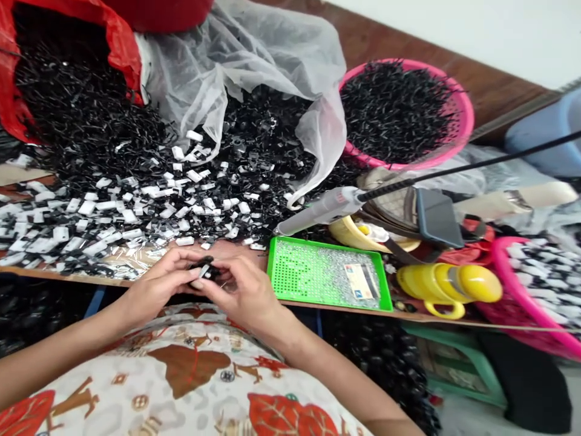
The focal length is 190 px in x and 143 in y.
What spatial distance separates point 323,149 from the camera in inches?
16.33

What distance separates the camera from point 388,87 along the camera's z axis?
0.502 m

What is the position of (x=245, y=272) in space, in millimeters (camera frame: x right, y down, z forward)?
(-56, 90, 230)

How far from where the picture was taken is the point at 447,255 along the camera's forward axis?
21.13 inches

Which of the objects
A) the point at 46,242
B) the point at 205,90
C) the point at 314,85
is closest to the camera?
the point at 46,242

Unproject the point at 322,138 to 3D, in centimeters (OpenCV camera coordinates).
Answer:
(5.8, -21.1, 41.3)

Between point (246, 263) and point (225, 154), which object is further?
point (225, 154)

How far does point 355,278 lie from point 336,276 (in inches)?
1.64

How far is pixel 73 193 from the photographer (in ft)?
0.832

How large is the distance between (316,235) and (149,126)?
460 mm

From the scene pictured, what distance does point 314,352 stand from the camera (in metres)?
0.248

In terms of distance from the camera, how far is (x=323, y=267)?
0.436 meters

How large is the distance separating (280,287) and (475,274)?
0.349m

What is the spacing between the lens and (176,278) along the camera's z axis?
0.195 metres

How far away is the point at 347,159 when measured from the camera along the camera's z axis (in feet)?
1.689

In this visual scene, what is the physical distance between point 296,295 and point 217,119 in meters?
0.472

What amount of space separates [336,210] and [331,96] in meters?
0.341

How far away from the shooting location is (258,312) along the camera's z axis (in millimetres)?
224

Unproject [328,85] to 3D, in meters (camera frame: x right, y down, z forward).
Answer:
(0.069, -0.347, 0.406)

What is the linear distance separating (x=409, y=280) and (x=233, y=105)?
653mm

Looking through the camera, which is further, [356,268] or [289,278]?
[356,268]

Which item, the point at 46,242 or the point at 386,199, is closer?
the point at 46,242

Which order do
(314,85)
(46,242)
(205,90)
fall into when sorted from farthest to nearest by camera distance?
(314,85)
(205,90)
(46,242)
